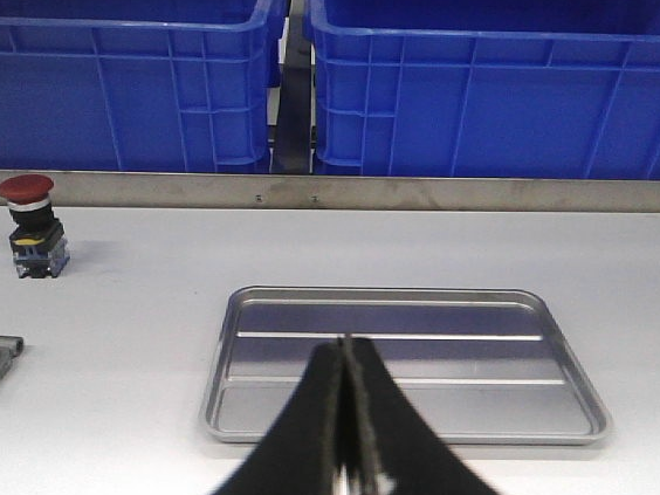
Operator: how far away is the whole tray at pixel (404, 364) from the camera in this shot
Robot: 384 millimeters
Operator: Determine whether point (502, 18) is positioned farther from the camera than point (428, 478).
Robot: yep
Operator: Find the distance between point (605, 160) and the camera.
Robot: 577 millimeters
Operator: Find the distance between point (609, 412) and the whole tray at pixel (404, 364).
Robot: 127 millimeters
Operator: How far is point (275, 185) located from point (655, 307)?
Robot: 350 millimeters
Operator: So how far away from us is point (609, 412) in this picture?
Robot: 359 millimeters
